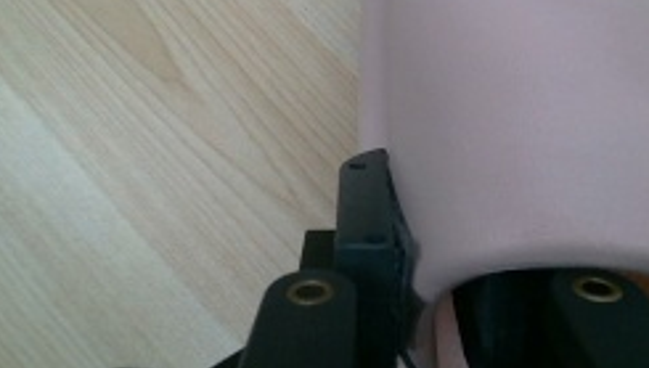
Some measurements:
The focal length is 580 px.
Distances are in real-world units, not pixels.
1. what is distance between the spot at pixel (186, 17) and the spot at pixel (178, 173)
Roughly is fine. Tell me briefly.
Around 5 centimetres, point to point.
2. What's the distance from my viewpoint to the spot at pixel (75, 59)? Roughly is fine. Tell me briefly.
About 18 centimetres.
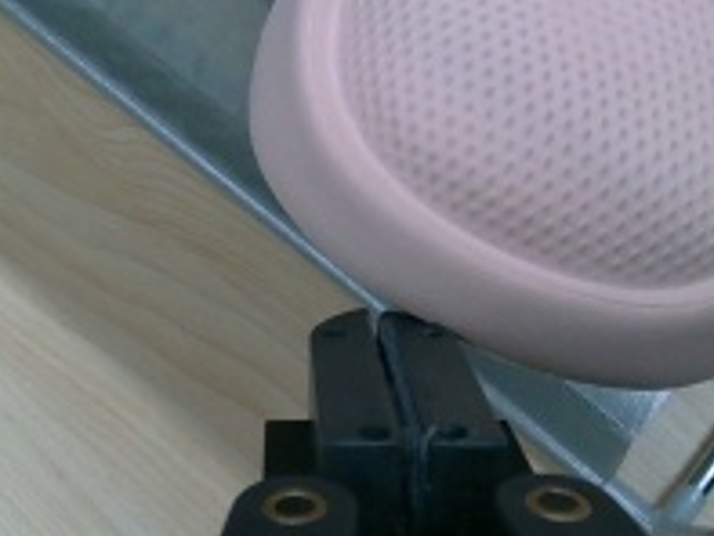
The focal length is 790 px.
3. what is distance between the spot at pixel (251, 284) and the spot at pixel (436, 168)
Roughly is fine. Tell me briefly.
Around 22 centimetres, point to point.
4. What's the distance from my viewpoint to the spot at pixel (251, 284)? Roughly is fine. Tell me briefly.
About 32 centimetres.
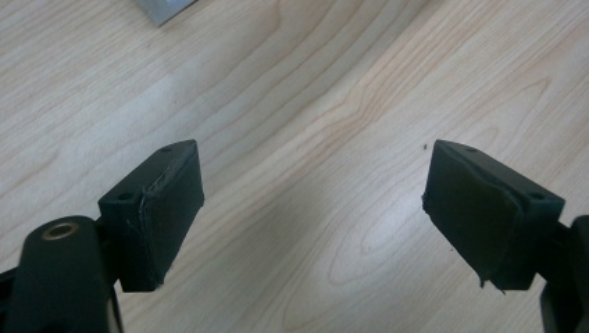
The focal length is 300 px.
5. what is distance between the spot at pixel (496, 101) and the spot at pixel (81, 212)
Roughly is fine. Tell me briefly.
Around 22 centimetres, point to point.
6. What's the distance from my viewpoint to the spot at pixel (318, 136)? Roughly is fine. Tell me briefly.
About 15 centimetres.
